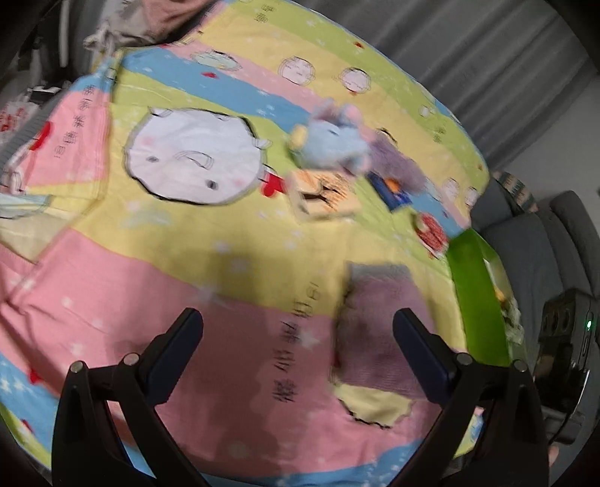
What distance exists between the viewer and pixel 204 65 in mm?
282

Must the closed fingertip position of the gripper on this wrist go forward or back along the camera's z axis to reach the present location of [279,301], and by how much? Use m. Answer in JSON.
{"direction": "forward", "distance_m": 0.037}

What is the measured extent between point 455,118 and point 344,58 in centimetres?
44.4

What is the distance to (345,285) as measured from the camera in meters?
0.207

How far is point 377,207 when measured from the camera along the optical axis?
12.28 inches

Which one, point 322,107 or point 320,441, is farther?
point 322,107

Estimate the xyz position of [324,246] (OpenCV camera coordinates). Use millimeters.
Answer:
(23, 1, 219)

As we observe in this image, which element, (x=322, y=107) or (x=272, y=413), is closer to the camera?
(x=272, y=413)

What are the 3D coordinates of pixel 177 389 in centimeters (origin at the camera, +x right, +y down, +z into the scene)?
(-7.0, 8.3, 9.9)

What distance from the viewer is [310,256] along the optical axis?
204 mm

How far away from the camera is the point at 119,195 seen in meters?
0.131

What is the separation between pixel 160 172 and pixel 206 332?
0.443ft

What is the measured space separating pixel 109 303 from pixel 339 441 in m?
0.178

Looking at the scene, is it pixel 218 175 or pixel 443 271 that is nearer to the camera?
pixel 218 175

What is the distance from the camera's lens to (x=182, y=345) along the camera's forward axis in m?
0.083

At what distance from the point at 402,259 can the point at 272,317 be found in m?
0.197

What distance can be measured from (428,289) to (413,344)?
9.35 inches

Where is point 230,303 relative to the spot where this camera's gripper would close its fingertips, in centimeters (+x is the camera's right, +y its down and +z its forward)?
(-4.7, 0.5, 1.8)

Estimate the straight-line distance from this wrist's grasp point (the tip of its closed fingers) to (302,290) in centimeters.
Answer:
5.2

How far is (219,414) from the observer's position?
10.2cm

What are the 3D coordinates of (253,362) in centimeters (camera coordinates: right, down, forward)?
(-3.0, 7.5, 13.3)

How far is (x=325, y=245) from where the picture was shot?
8.68 inches

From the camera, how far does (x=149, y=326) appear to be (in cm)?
11.0

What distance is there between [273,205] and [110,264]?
15.1cm

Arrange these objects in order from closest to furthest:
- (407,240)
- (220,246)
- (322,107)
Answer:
(220,246) → (322,107) → (407,240)

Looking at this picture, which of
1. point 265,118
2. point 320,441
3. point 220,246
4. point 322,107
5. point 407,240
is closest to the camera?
point 320,441

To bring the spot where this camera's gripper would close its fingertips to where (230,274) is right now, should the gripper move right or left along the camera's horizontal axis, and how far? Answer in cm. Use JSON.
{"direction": "left", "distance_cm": 5.0}
